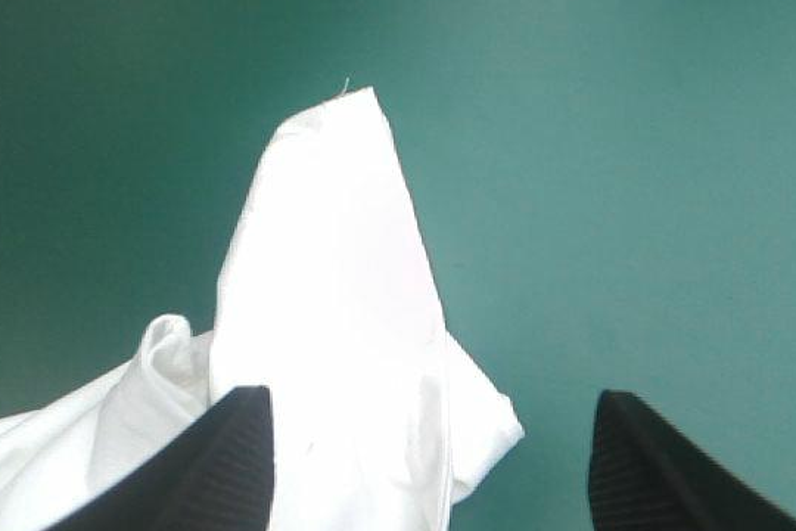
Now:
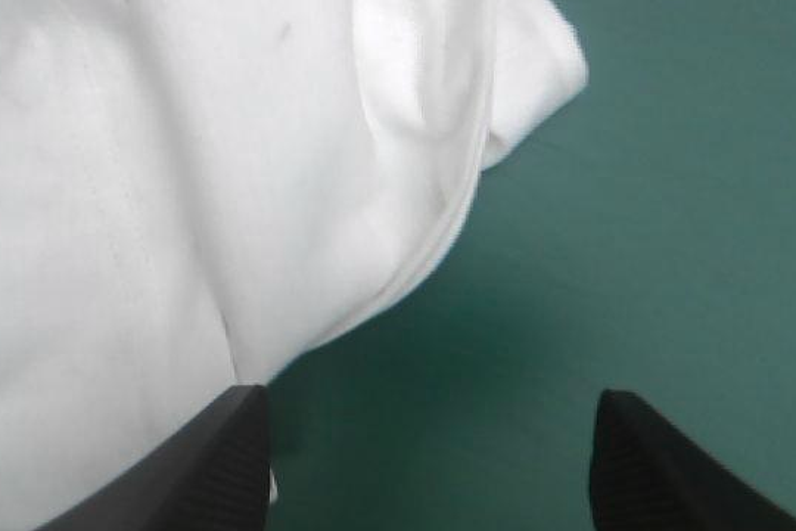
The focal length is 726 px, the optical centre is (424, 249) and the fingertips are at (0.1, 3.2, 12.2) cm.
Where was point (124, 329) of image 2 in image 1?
out of view
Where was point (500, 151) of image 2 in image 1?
[464, 490]
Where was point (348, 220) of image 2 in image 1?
out of view
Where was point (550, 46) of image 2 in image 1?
[493, 417]
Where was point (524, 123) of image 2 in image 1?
[480, 469]
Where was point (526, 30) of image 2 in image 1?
[477, 405]
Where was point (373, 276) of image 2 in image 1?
out of view
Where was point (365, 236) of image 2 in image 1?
out of view
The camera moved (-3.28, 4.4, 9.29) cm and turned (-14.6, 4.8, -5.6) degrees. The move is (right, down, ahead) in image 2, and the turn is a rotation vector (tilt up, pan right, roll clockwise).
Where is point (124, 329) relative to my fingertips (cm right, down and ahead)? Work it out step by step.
Match in image 1: out of view, so can't triangulate
Estimated depth: about 18.4 cm
Right of the camera = (x - centre x) * depth / focal length = (124 - 424) * 18.4 / 726 = -7.6 cm
Down from the camera = (y - centre y) * depth / focal length = (329 - 249) * 18.4 / 726 = 2.0 cm
Offset = (right, down, depth) - fingertips = (-7.6, 2.0, 18.4) - (0.1, 3.2, 12.2) = (-7.7, -1.2, 6.2) cm
If I closed now, would that point be between the fingertips? no
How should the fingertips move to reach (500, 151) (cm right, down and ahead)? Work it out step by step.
Match in image 1: (464, 490)
Lens distortion: small
With the camera's turn undone = (464, 490) rotated by (14.6, -4.8, 5.6) degrees = (389, 297)
Shift in y = 297 - 151 = 146 px
Pixels from centre = 297 - 249 = 48 px
Depth = (focal length * move down - pixels from centre * move ahead) / shift = (726 * 4.4 - 48 * 9.29) / 146 = (3194.4 - 445.92) / 146 = 2748.48 / 146 = 18.8 cm
Right of the camera = (x - centre x) * depth / focal length = (500 - 424) * 18.8 / 726 = 2.0 cm
Down from the camera = (y - centre y) * depth / focal length = (151 - 249) * 18.8 / 726 = -2.5 cm
Offset = (right, down, depth) - fingertips = (2.0, -2.5, 18.8) - (0.1, 3.2, 12.2) = (1.9, -5.7, 6.6) cm
If I closed now, would that point be between the fingertips? no
